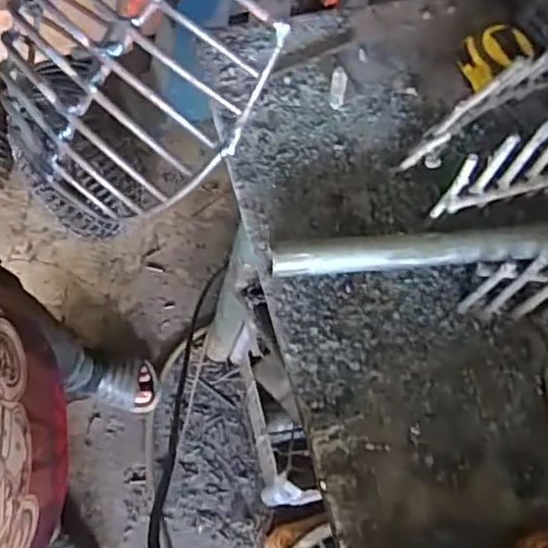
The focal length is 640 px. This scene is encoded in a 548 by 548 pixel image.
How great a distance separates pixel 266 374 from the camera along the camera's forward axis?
114.6 centimetres

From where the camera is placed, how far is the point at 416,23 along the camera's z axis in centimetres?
52.0

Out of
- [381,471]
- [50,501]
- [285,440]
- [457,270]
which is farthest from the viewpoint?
[285,440]

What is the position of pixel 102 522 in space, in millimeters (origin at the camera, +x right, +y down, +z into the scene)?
(-316, 446, 1181)

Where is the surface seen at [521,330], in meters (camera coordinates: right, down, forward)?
(0.162, 0.035, 0.454)

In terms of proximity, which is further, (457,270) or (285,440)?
(285,440)

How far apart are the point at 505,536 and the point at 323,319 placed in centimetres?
15.9

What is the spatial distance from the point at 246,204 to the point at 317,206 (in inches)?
2.03

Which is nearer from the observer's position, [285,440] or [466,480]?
[466,480]

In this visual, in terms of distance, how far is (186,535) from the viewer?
119.5 cm

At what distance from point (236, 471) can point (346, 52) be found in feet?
3.02

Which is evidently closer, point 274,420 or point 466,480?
point 466,480

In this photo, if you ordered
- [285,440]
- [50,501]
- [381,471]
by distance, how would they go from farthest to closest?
[285,440] > [381,471] > [50,501]

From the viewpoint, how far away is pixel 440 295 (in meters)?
0.45

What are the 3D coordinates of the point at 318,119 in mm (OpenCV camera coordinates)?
(32, -119, 480)

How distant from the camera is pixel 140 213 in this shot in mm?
368

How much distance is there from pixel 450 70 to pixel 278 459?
779mm

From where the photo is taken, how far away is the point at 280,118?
18.69 inches

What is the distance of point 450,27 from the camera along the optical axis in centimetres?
52.1

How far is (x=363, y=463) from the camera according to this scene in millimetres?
407

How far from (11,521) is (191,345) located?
1.00m

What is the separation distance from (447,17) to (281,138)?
18.5cm

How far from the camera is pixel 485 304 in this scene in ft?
1.47
